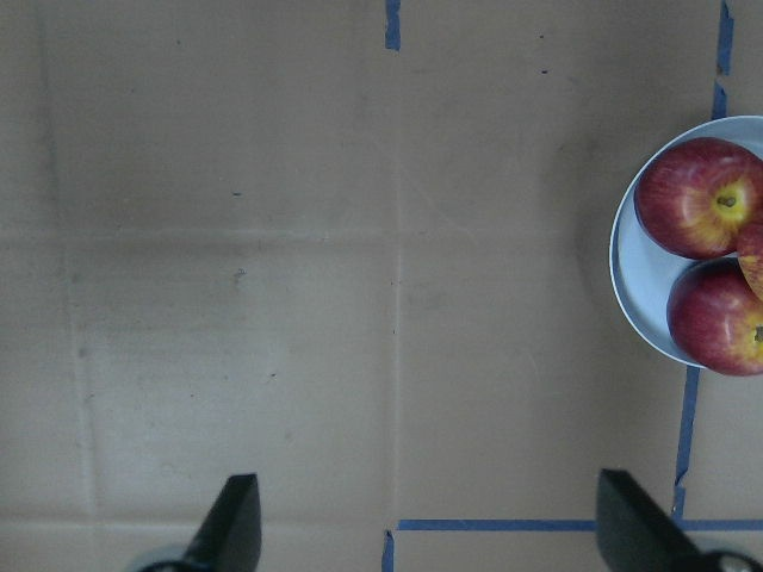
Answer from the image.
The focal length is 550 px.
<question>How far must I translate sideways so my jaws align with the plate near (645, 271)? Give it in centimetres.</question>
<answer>18.0 centimeters to the right.</answer>
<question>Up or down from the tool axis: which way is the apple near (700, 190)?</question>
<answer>Up.</answer>
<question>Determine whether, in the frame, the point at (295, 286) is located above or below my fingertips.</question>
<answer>Above.</answer>
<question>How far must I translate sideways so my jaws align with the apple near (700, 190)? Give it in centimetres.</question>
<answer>18.2 centimeters to the right.</answer>
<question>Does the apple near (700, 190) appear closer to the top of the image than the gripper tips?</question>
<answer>Yes.</answer>
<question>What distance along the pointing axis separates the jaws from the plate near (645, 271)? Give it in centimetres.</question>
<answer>~25.5 centimeters.</answer>
